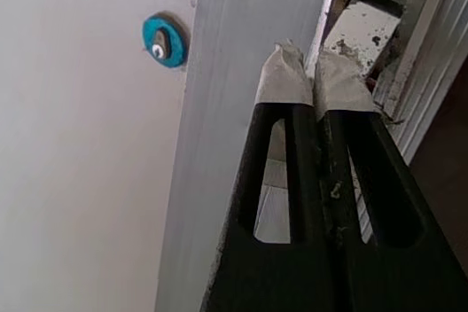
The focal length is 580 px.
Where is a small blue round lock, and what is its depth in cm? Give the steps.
Position in the image: (162, 33)
Opposite edges: (156, 14), (172, 66)
Size in pixels = sqrt((172 - 156)^2 + (66 - 14)^2) = 54 px
True size ≈ 5.0 cm
Depth = focal length * true size / size in pixels = 580 * 5.0 / 54 = 53.7 cm
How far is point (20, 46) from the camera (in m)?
0.677
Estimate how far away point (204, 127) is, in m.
0.221
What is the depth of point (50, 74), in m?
0.662
